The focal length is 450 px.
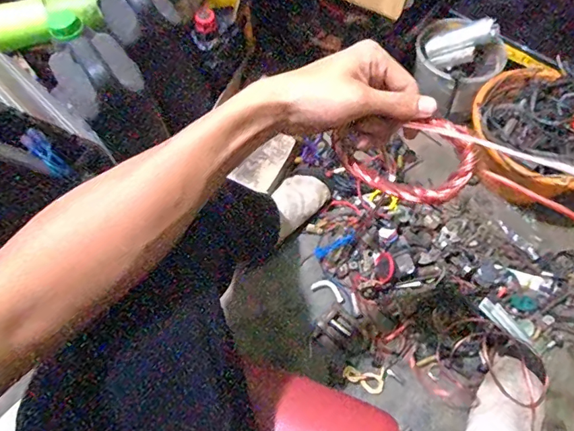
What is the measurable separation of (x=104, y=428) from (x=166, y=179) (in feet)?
0.906

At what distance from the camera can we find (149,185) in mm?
329

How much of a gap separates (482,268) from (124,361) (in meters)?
0.584

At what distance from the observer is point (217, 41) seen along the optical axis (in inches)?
33.97

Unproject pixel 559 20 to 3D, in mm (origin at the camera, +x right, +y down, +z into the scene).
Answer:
(494, -353, 766)

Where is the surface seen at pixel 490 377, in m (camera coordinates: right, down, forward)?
(0.315, 0.248, 0.710)

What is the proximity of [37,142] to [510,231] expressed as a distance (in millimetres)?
821

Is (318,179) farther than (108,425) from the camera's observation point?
Yes

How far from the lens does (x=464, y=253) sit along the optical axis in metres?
0.793

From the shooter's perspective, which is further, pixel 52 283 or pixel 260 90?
pixel 260 90

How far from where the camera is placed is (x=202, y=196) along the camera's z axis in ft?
1.142

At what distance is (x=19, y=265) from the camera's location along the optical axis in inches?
11.72

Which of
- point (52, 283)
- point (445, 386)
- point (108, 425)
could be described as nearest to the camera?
point (52, 283)

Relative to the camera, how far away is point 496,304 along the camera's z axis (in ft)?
2.442

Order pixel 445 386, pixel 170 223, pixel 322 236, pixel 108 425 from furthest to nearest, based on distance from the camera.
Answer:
pixel 322 236 → pixel 445 386 → pixel 108 425 → pixel 170 223

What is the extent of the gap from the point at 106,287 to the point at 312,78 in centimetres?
20.8

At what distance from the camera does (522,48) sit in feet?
2.700

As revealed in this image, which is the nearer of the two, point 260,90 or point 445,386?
point 260,90

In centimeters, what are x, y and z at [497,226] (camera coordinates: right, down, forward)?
(39.7, 2.0, 83.6)

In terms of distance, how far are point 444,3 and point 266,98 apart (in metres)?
0.700

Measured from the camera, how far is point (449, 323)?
75.4cm

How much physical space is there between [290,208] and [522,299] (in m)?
0.426

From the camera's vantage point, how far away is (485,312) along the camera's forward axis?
74.4 cm
